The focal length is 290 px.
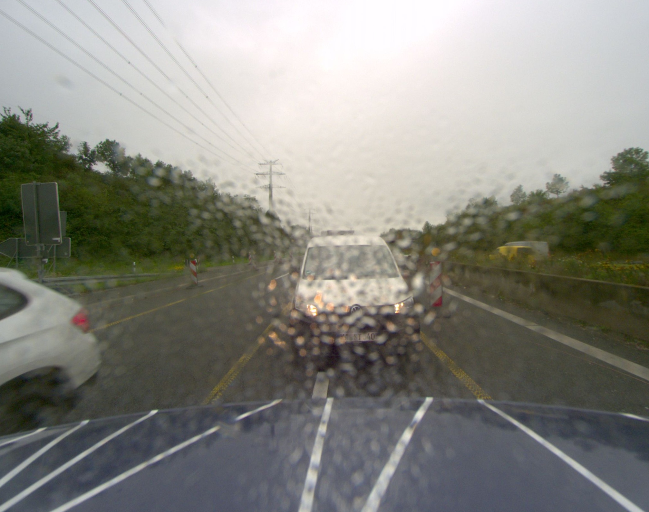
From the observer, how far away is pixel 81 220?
26083 millimetres

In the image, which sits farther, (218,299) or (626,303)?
(218,299)

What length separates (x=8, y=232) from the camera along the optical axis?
23609 mm

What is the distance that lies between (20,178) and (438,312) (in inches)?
1501

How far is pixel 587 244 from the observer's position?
140 feet

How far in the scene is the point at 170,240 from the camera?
3316 centimetres

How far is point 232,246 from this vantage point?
44593 mm

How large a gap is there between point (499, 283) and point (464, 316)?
3.30 m

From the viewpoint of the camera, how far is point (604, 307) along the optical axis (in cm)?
505

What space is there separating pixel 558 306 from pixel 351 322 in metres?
5.34

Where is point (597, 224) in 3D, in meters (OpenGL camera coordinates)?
(40.15, 4.58, -42.24)

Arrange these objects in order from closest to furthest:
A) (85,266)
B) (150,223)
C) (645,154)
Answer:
(85,266) → (150,223) → (645,154)

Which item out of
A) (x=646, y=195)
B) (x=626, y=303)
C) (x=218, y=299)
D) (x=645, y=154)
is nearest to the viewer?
(x=626, y=303)

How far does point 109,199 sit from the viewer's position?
2929cm

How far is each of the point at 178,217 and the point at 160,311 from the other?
106ft

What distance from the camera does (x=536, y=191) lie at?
67.0 meters

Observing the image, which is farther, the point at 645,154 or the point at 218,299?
the point at 645,154

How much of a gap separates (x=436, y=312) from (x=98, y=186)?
132ft

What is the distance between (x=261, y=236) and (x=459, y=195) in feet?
189

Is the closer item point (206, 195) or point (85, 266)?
point (85, 266)

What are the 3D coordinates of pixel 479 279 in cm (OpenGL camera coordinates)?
(525, -78, -987)

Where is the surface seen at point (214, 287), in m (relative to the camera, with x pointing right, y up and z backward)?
(-5.05, -1.45, -13.59)

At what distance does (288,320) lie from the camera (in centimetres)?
395
